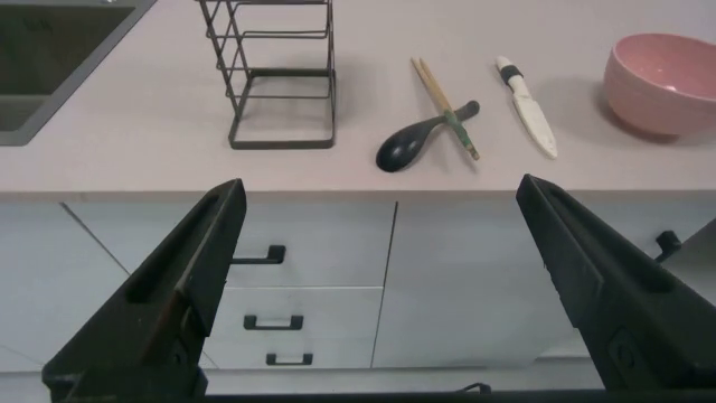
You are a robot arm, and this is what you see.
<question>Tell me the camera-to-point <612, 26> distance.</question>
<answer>0.662 m</answer>
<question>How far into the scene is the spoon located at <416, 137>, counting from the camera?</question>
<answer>0.365 m</answer>
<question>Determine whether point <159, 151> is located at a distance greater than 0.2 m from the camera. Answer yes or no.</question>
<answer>yes</answer>
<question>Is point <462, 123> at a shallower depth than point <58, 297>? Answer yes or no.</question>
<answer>yes</answer>
